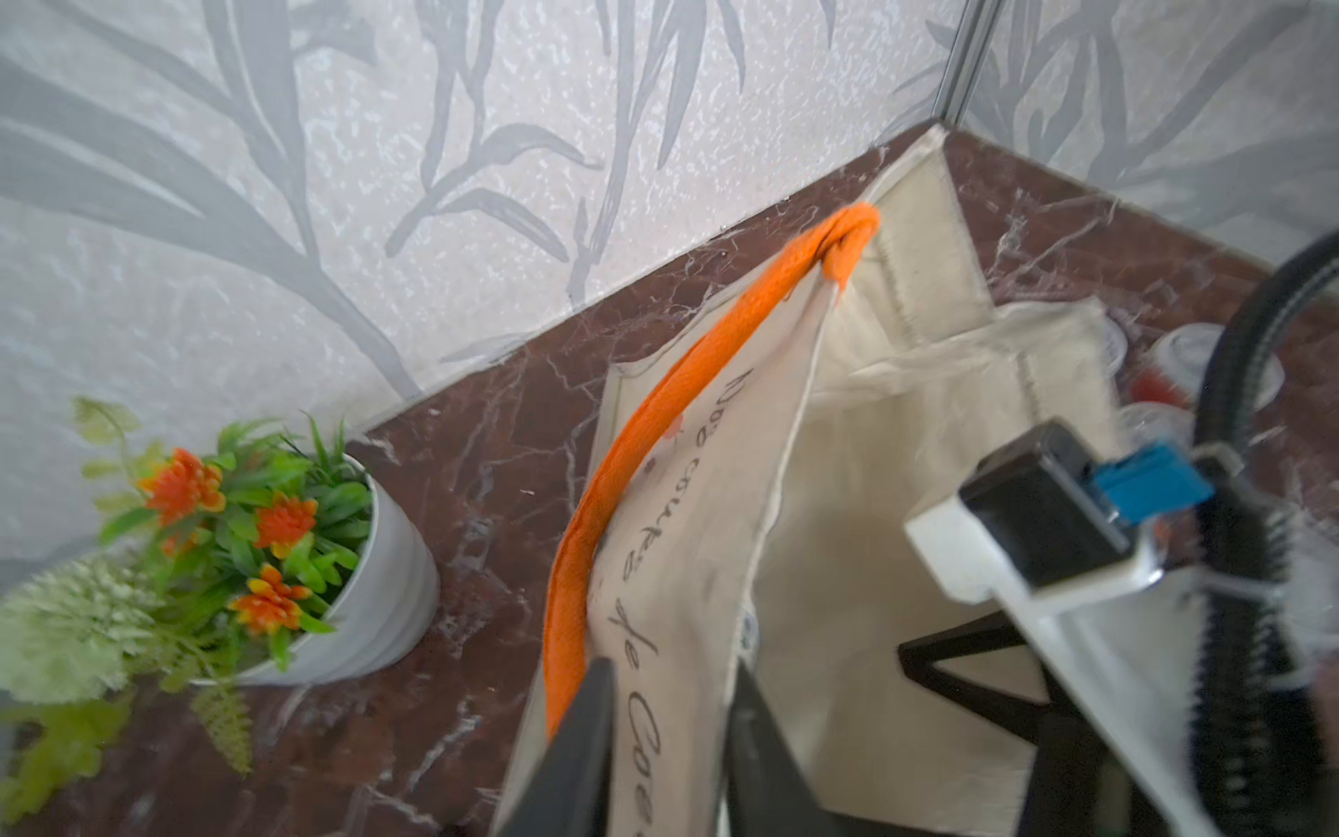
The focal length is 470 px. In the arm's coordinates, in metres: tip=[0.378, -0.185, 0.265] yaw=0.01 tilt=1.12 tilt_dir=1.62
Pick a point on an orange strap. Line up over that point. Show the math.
Orange strap: pixel (834, 242)
Going straight down, the gripper lands at: (667, 681)
Error right in the image ≈ 0.052 m
Error up in the image ≈ 0.104 m
Image right, in the arm's axes = (cos(yaw), sin(yaw)) = (cos(0.01), sin(0.01)) = (1.000, 0.010)
Image up, in the arm's axes = (-sin(yaw), cos(yaw)) = (-0.010, 1.000)
Move = error right × image right + error up × image up = 0.052 × (1.000, 0.010) + 0.104 × (-0.010, 1.000) = (0.051, 0.105) m
Goal = tip + move = (0.378, -0.185) + (0.051, 0.105) = (0.429, -0.080) m
Distance to move = √(0.051² + 0.105²) = 0.117 m
Lined up to begin with (within 0.02 m)? 0.117 ≥ 0.02, so no
